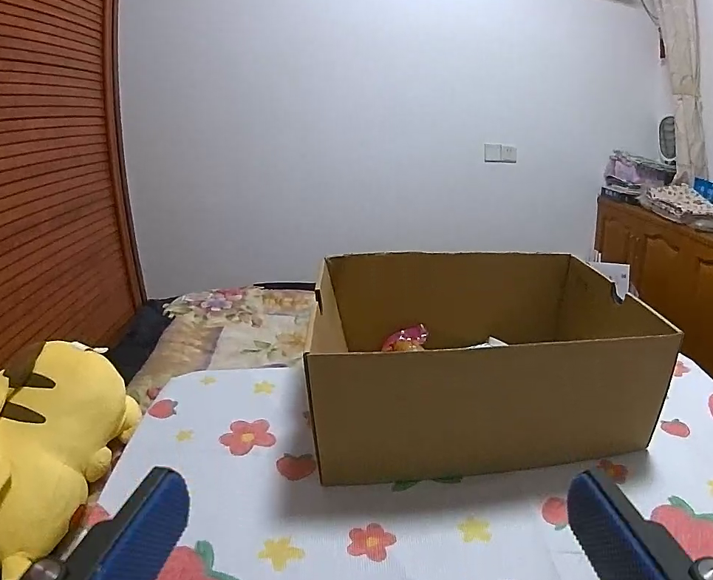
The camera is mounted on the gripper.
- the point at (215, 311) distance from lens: 1304mm
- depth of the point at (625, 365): 305mm
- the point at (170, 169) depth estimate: 2048mm
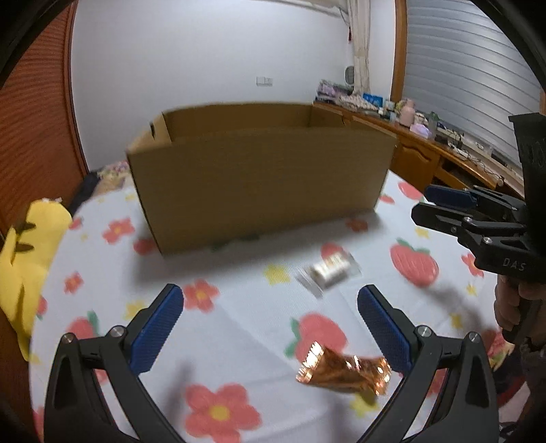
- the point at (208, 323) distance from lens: 156mm
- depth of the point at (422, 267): 210mm
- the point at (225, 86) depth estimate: 1607mm
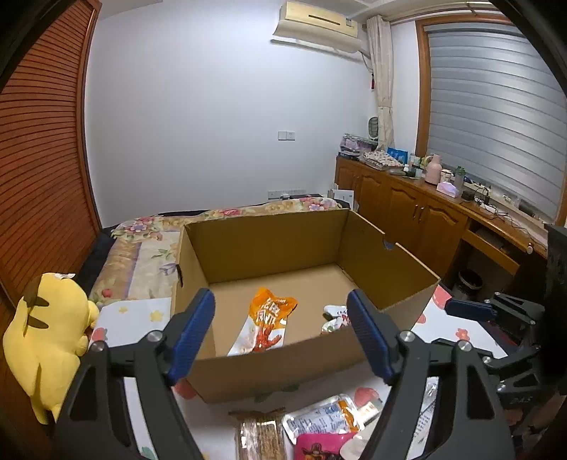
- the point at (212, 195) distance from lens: 1974mm
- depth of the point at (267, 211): 1292mm
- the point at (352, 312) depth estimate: 100mm
